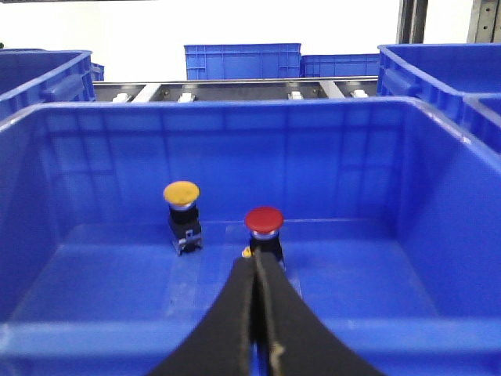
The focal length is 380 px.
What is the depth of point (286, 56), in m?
1.441
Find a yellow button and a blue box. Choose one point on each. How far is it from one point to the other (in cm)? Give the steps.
Yellow button: pixel (182, 195), depth ~ 41.5 cm
Blue box: pixel (236, 118), depth ~ 42.7 cm
Offset across the image ~ 10.2 cm
Depth offset = 42.7 - 41.5 = 1.2 cm
Total distance = sqrt(offset across the image**2 + depth offset**2) = sqrt(10.2**2 + 1.2**2) = 10.3 cm
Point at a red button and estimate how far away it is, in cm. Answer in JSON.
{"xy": [263, 221], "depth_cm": 37.4}
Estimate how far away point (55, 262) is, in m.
0.437
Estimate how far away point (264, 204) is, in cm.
48.2
